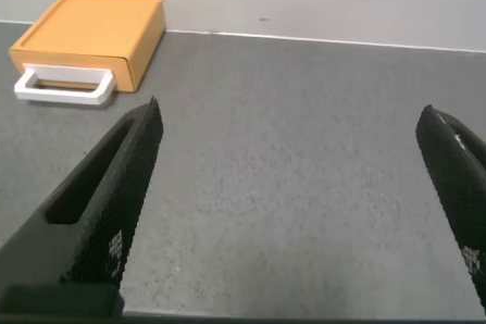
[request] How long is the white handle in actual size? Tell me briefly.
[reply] Along its longest axis, the white handle measures 6.0 inches.
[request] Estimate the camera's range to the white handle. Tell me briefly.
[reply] The camera sees the white handle at a depth of 23.0 inches.
